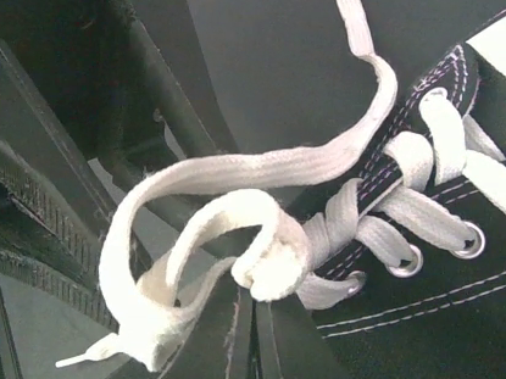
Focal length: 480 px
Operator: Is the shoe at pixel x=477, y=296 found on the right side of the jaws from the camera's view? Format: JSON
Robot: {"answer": true}
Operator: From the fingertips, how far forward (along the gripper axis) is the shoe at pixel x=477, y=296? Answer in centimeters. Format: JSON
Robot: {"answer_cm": 1.9}
